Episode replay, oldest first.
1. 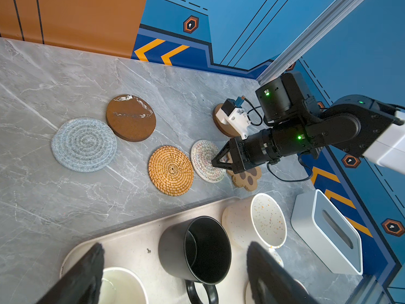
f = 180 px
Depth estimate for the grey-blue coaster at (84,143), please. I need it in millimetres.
307 mm
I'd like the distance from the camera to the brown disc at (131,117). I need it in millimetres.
380 mm
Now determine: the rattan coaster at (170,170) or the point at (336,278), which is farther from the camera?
the point at (336,278)
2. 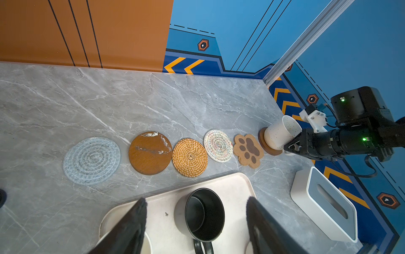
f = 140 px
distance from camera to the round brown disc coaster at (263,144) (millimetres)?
526 mm
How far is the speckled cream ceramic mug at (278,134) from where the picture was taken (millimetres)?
476 mm
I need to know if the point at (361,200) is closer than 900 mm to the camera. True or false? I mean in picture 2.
true
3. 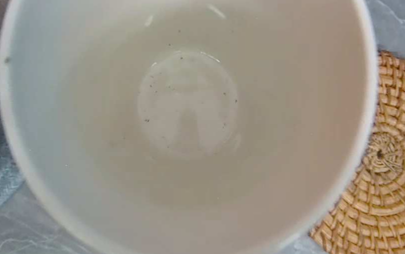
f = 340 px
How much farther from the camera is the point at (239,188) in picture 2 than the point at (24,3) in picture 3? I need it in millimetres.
343 mm
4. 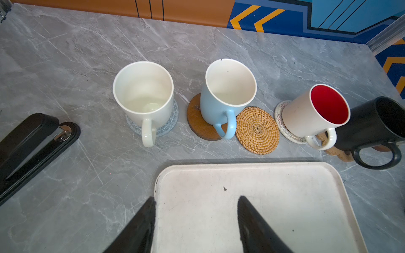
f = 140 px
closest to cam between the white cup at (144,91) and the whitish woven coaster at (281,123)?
the white cup
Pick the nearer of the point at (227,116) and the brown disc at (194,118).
the point at (227,116)
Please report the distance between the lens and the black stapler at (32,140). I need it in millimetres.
206 mm
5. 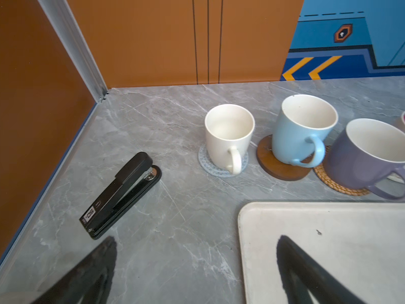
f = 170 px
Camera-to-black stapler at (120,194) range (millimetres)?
289 mm
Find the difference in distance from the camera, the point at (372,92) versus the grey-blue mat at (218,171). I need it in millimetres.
147 mm
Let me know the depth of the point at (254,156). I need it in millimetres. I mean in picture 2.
489 mm
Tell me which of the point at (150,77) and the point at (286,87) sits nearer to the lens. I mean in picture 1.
the point at (286,87)
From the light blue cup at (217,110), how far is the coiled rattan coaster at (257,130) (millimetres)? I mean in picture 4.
148 mm
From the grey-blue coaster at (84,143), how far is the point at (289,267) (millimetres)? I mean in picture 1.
528 mm
